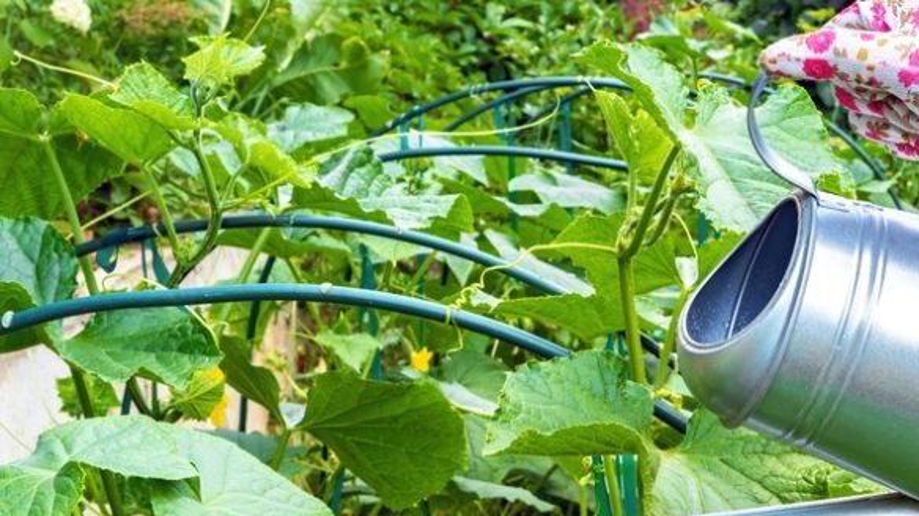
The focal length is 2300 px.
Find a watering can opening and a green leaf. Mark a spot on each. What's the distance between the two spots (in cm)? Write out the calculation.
Watering can opening: pixel (746, 312), depth ≈ 109.0 cm
Green leaf: pixel (727, 134), depth ≈ 133.3 cm
Difference in the image plane ≈ 10.6 cm
Depth difference = 133.3 − 109.0 = 24.3 cm
Distance = √(difference in the image plane² + depth difference²) = √(10.6² + 24.3²) = 26.5 cm
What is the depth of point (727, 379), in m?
1.010
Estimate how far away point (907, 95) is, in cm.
105.5
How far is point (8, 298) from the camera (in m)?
1.239
